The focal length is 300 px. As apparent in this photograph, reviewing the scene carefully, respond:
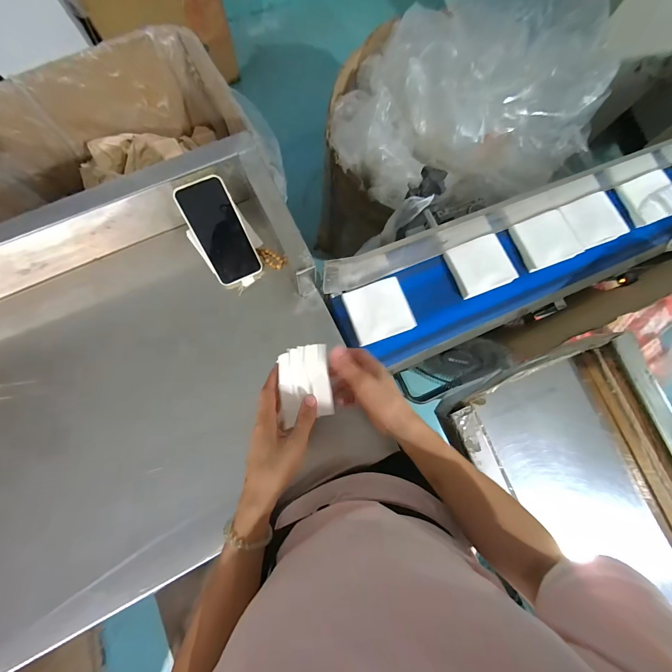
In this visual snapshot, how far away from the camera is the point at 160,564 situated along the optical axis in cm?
47.2

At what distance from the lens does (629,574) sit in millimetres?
234

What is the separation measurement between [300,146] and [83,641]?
2.177 metres

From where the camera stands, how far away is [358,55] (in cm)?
87.3

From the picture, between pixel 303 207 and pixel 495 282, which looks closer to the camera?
pixel 495 282

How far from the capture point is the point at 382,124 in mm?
736

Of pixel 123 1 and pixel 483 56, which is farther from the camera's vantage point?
pixel 123 1

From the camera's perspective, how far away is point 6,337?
0.461 m

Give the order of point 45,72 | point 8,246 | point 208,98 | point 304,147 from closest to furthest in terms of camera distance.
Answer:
point 8,246
point 45,72
point 208,98
point 304,147

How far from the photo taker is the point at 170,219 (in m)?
0.496

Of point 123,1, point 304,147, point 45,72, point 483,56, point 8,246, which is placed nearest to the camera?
point 8,246

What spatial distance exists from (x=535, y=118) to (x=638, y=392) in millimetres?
632

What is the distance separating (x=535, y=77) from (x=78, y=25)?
152.4 centimetres

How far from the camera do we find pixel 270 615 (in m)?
0.219

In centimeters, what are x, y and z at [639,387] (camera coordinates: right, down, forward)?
(43.7, 7.4, 43.2)

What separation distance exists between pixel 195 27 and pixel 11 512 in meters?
1.628

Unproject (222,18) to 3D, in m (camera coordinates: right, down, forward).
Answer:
(-0.456, -1.275, 1.201)

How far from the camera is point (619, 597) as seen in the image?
22.3cm

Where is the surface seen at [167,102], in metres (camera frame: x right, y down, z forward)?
(-0.445, -0.618, 0.791)

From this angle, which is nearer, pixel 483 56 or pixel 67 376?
pixel 67 376

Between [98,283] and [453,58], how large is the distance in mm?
957

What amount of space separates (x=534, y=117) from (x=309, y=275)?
26.12 inches

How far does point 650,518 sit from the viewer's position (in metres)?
0.457
